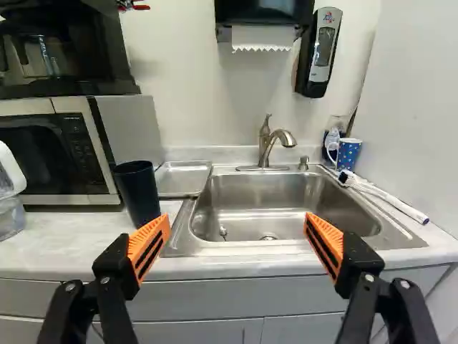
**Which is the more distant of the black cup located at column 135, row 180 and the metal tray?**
metal tray

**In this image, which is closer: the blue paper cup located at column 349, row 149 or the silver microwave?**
silver microwave

